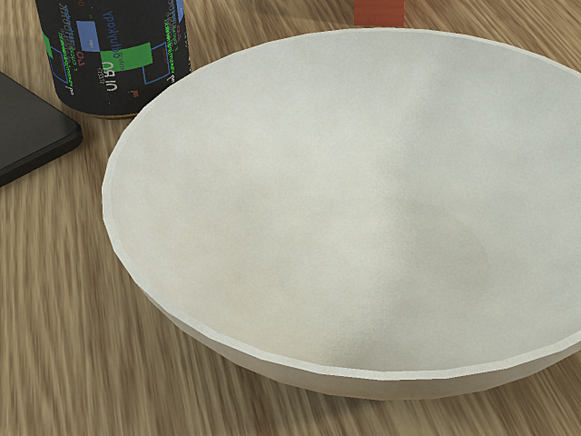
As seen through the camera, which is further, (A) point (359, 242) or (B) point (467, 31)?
(B) point (467, 31)

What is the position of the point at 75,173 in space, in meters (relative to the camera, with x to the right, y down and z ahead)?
(-0.093, -0.019, 0.416)

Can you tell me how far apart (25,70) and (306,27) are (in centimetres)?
14.7

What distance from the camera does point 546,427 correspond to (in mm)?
303

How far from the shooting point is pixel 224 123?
390mm

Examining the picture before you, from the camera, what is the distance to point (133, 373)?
12.85 inches

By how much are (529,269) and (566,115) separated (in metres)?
0.066

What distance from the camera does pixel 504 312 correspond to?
0.335 metres

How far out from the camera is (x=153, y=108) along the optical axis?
0.364 metres

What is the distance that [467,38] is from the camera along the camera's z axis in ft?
1.295

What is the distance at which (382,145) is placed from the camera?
40.4 centimetres

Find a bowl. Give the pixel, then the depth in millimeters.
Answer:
(361,211), 383 millimeters

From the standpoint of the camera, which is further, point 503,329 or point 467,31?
point 467,31

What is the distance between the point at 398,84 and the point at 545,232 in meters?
0.092

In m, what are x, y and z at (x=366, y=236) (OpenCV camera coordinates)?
(0.029, 0.007, 0.371)

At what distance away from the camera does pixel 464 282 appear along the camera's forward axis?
349 millimetres

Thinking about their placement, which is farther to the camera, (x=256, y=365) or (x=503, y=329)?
(x=503, y=329)

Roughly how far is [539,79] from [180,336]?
174 millimetres
